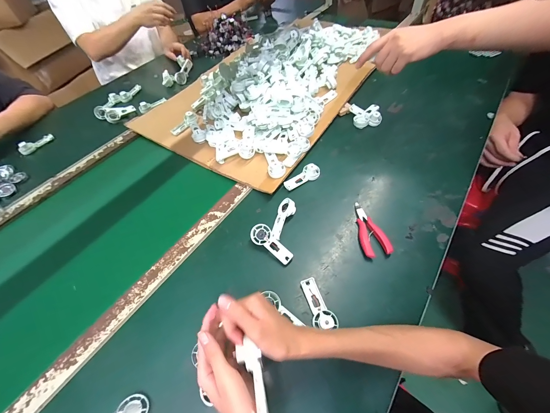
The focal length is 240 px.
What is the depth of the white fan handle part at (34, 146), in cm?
73.7
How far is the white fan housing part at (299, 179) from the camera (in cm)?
56.1
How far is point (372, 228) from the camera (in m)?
0.47
